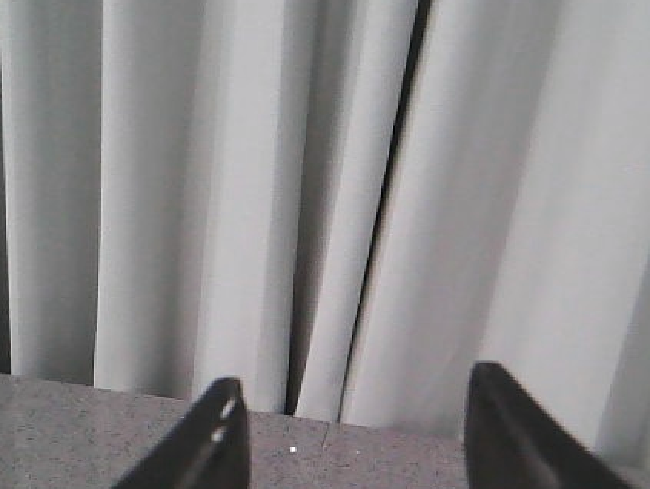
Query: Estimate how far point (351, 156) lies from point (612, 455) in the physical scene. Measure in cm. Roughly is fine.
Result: 37
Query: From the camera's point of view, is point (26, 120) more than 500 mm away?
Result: Yes.
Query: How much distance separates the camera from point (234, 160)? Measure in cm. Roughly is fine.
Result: 65
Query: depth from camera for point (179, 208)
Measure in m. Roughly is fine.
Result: 0.70
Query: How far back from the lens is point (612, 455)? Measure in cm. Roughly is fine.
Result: 71
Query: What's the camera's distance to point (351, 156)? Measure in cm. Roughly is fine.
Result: 63
